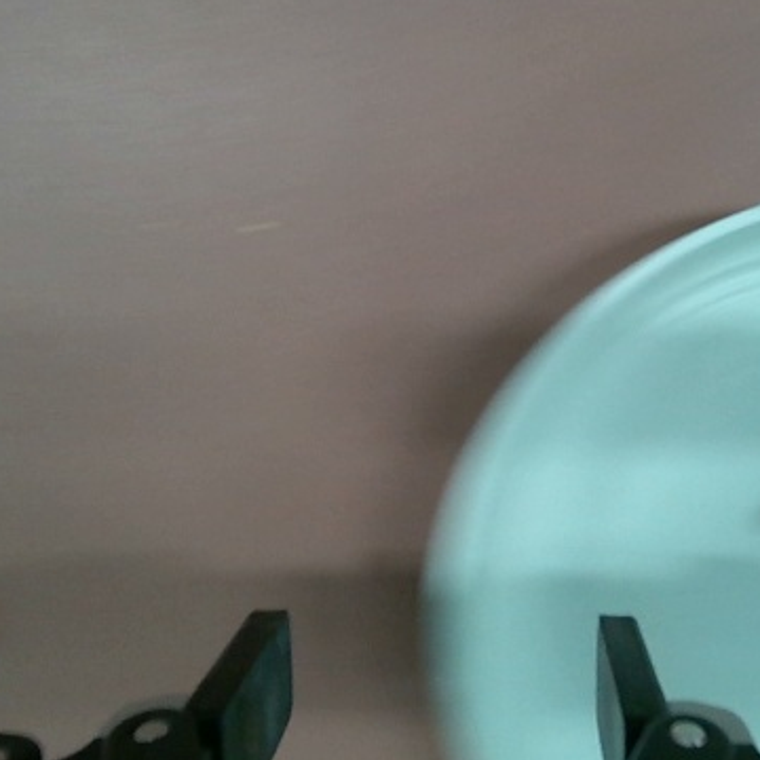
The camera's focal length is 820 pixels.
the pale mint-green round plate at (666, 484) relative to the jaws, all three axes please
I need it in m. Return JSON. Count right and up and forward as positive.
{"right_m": 0.053, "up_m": 0.023, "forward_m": 0.044}
